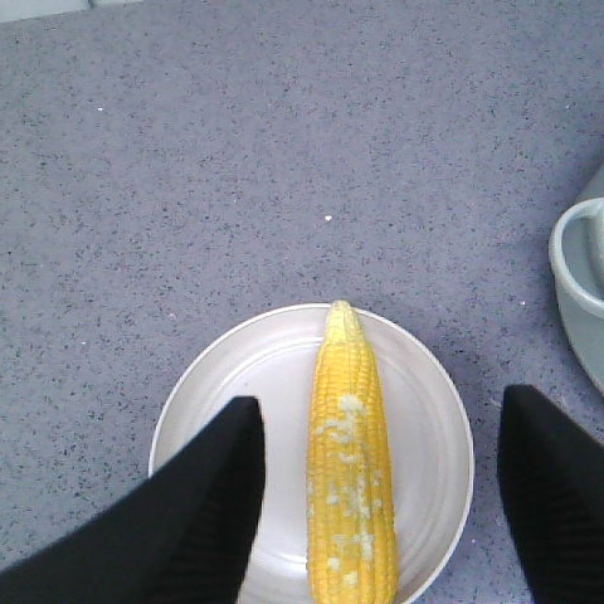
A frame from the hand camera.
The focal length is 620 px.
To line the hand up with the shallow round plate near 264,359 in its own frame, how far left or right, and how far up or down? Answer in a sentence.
To center the shallow round plate near 264,359 on the tool axis, the gripper moves 0.073 m left and 0.133 m down.
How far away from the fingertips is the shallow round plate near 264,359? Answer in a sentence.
The distance from the fingertips to the shallow round plate near 264,359 is 0.308 m.
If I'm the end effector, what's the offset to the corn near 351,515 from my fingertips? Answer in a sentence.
For the jaws to reach the corn near 351,515, they need to travel 0.013 m left, 0.176 m down and 0.169 m forward.
